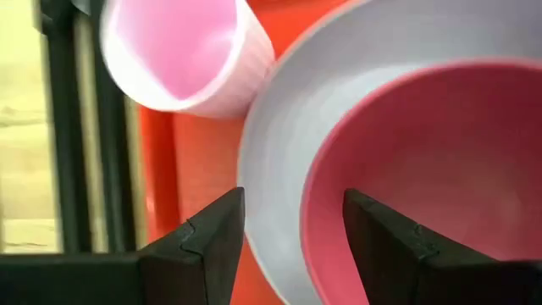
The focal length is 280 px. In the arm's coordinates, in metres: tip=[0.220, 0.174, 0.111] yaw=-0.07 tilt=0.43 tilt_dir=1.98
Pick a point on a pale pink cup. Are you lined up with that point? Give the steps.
Pale pink cup: at (183, 51)
Spot straight below the gripper: (303, 196)
Gap right in the picture ≈ -0.101 m
Gap up in the picture ≈ 0.105 m
Picture right, in the arm's axes = (cos(yaw), sin(yaw)) = (cos(-0.07), sin(-0.07)) = (0.998, -0.070)
Picture up, in the arm's axes = (-sin(yaw), cos(yaw)) = (0.070, 0.998)
Move = gap right × picture right + gap up × picture up = -0.101 × (0.998, -0.070) + 0.105 × (0.070, 0.998) = (-0.093, 0.112) m
New position = tip + move = (0.220, 0.174) + (-0.093, 0.112) = (0.127, 0.286) m
Length of the move = √((-0.093)² + 0.112²) = 0.146 m
Lined up (within 0.02 m)? 0.146 ≥ 0.02, so no
